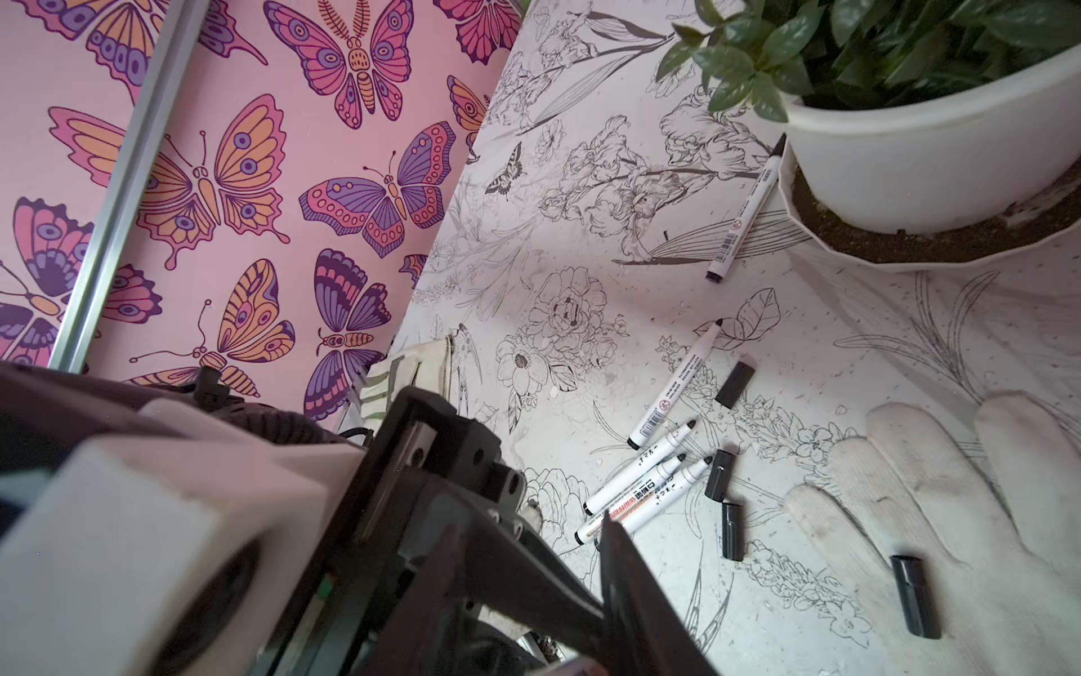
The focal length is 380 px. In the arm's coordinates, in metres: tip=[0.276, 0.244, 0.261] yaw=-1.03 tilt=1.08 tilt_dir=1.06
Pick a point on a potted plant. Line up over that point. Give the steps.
Potted plant: at (936, 146)
Going straight down, the gripper lands at: (526, 546)
Error right in the picture ≈ 0.121 m
Error up in the picture ≈ 0.144 m
Picture right, in the arm's axes = (cos(yaw), sin(yaw)) = (cos(-1.03), sin(-1.03)) = (0.515, -0.857)
Picture up, in the arm's axes = (-sin(yaw), cos(yaw)) = (0.857, 0.515)
Move = error right * picture right + error up * picture up = 0.121 * (0.515, -0.857) + 0.144 * (0.857, 0.515) = (0.186, -0.030) m
New position = tip + move = (0.276, 0.244) + (0.186, -0.030) = (0.462, 0.214) m
Distance to move = sqrt(0.186^2 + (-0.030)^2) = 0.188 m
Lined up already (within 0.02 m)? 0.188 >= 0.02, so no
